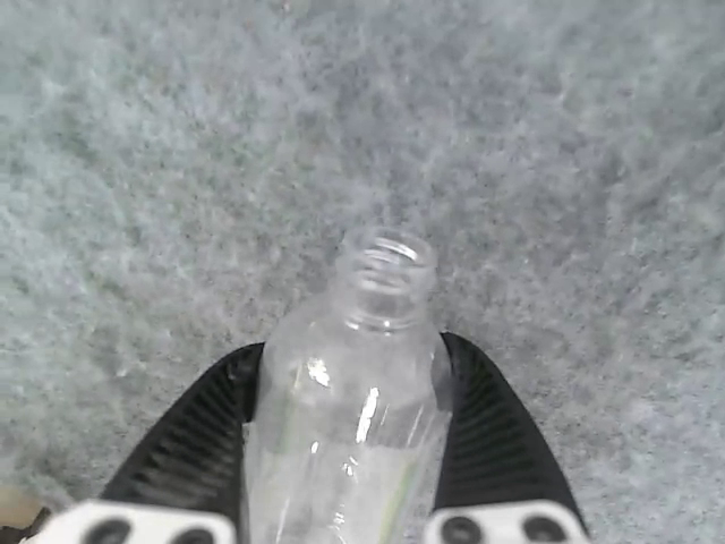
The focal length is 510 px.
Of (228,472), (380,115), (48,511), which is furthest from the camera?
(48,511)

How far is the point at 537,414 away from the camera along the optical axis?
0.524 feet

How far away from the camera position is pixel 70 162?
0.129 meters

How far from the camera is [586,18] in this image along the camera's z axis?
0.114 meters

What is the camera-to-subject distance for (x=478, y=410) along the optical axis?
0.352ft

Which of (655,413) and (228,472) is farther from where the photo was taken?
(655,413)

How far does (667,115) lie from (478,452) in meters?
0.091

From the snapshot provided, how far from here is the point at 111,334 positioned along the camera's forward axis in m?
0.149

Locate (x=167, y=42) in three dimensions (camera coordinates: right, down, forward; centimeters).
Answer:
(-4.7, -5.3, 11.7)

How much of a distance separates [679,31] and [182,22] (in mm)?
112

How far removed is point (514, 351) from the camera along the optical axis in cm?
15.0

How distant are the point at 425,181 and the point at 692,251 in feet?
0.243

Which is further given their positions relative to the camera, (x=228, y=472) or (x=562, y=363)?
(x=562, y=363)

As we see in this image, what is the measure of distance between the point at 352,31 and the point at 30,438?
0.160m

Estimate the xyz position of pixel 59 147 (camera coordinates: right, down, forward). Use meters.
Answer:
(-0.078, -0.031, 0.127)

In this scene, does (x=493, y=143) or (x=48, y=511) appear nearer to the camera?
(x=493, y=143)

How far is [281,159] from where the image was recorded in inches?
5.01

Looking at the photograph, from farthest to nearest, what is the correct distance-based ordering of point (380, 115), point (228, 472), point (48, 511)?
point (48, 511) → point (380, 115) → point (228, 472)

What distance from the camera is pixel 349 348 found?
0.426 ft

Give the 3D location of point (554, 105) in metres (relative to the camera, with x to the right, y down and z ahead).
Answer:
(0.043, -0.040, 0.122)

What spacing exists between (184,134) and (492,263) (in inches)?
3.37

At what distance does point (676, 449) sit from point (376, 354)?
0.357ft

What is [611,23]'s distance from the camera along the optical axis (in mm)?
114
